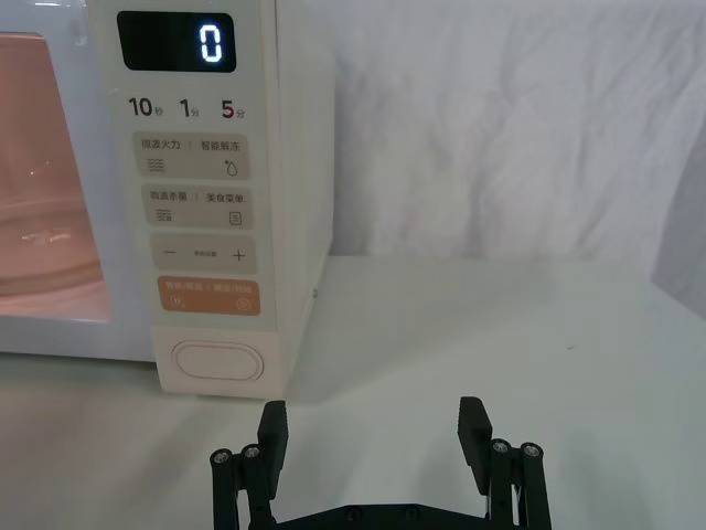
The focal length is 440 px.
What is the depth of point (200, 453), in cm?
25.5
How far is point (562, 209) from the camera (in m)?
0.58
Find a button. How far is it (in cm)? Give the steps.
Pixel: (217, 360)
Edges: (173, 358), (262, 363)
Span in the image = √((262 − 173)² + (363 − 358)²) = 89 px
Physical span ≈ 5.6 cm
Distance from the camera = focal length × physical span ÷ span in the image = 440 × 5.6 ÷ 89 = 27.7 cm
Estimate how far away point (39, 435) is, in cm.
26.2
